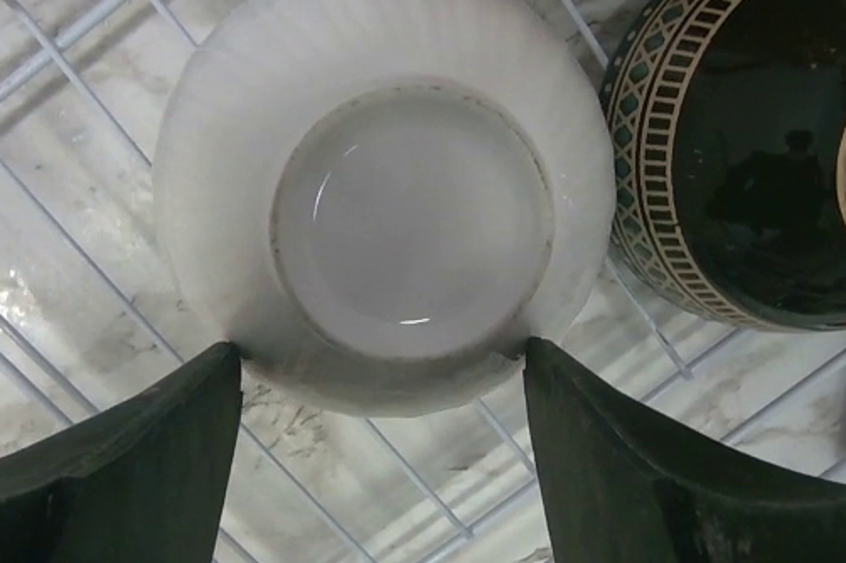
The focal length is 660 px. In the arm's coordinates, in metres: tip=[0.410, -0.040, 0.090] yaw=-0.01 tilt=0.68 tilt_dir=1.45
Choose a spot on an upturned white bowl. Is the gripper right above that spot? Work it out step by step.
Upturned white bowl: pixel (406, 199)
Spot straight below the gripper: (383, 357)
Error right in the image: about 0.005 m
Error up in the image: about 0.035 m
Image right, in the arm's axes = (cos(yaw), sin(yaw)) = (cos(-0.01), sin(-0.01)) = (1.000, -0.010)
Image up, in the arm's axes = (-sin(yaw), cos(yaw)) = (0.010, 1.000)
Move = error right * image right + error up * image up = 0.005 * (1.000, -0.010) + 0.035 * (0.010, 1.000) = (0.005, 0.035) m
Goal = tip + move = (0.410, -0.040) + (0.005, 0.035) = (0.415, -0.005) m
Length of the move = sqrt(0.005^2 + 0.035^2) = 0.035 m
Lined up (within 0.02 m)? 0.035 >= 0.02, so no
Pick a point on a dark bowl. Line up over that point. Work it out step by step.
Dark bowl: pixel (760, 149)
Spot straight below the gripper: (383, 357)
Error right in the image: about 0.085 m
Error up in the image: about 0.045 m
Image right, in the arm's axes = (cos(yaw), sin(yaw)) = (cos(-0.01), sin(-0.01)) = (1.000, -0.010)
Image up, in the arm's axes = (-sin(yaw), cos(yaw)) = (0.010, 1.000)
Move = error right * image right + error up * image up = 0.085 * (1.000, -0.010) + 0.045 * (0.010, 1.000) = (0.085, 0.044) m
Goal = tip + move = (0.410, -0.040) + (0.085, 0.044) = (0.495, 0.004) m
Length of the move = sqrt(0.085^2 + 0.044^2) = 0.096 m
Lined up before the move (within 0.02 m)? 0.096 >= 0.02, so no
